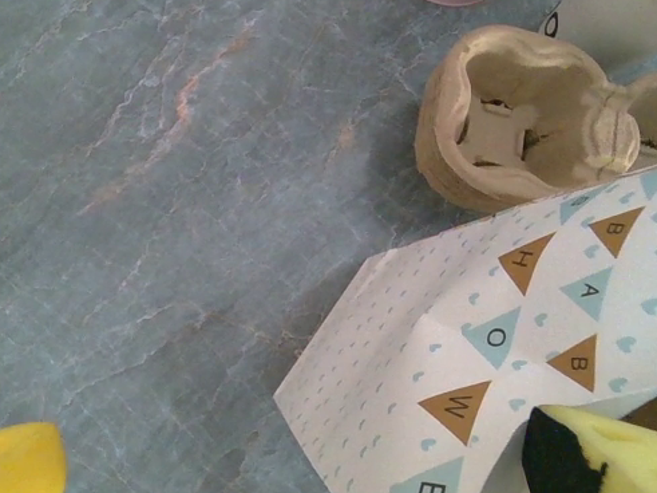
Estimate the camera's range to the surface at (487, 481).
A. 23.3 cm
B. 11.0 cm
B
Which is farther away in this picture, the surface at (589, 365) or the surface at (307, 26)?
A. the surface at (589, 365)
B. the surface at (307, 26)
B
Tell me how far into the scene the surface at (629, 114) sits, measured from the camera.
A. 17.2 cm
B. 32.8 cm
B
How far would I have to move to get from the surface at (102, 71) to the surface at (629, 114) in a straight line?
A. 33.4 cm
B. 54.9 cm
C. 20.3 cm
A
